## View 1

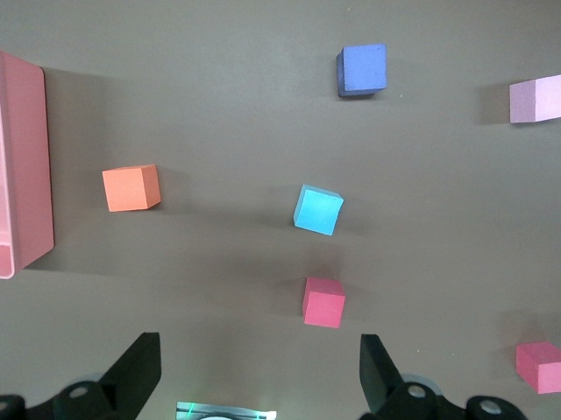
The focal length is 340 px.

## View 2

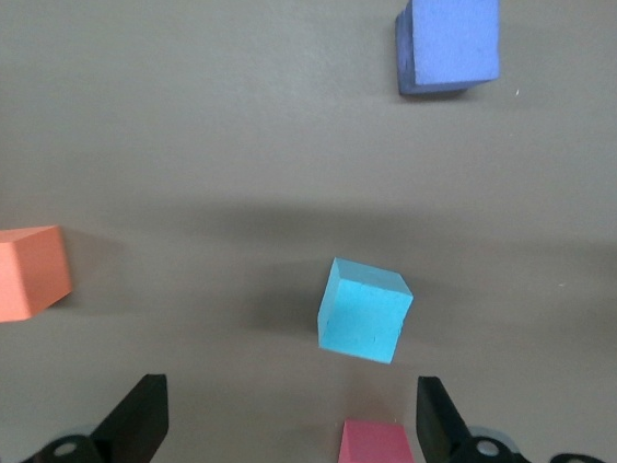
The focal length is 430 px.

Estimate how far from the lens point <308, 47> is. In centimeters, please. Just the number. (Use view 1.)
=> 51.8
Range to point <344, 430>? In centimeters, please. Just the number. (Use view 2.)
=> 41.1
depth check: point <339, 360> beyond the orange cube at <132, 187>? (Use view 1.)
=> yep
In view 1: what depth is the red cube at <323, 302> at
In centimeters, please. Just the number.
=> 55.0
